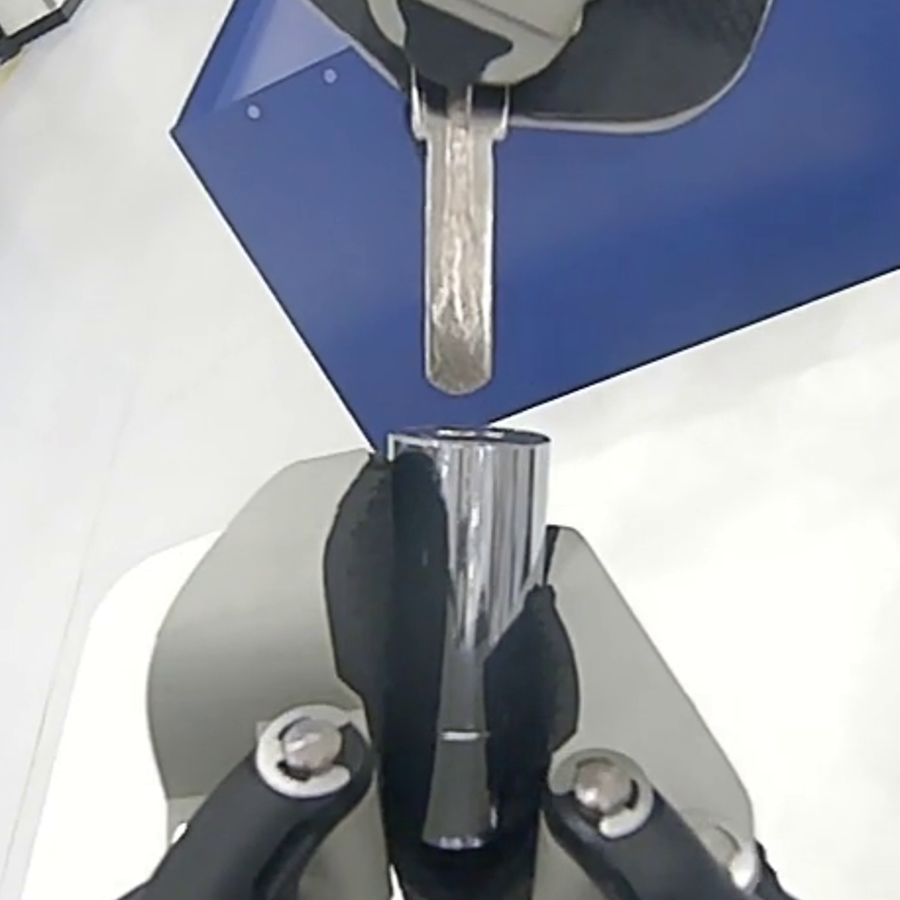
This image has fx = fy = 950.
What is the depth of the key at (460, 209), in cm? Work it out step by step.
Actual size: about 3.1 cm
Edges: (460, 103), (460, 393)
Apparent size = 393 - 103 = 290 px
Distance from the camera = focal length * actual size / apparent size = 950 * 3.1 / 290 = 10.2 cm
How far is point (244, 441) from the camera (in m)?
1.863
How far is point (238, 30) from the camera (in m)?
0.674
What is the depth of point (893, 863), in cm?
34.1
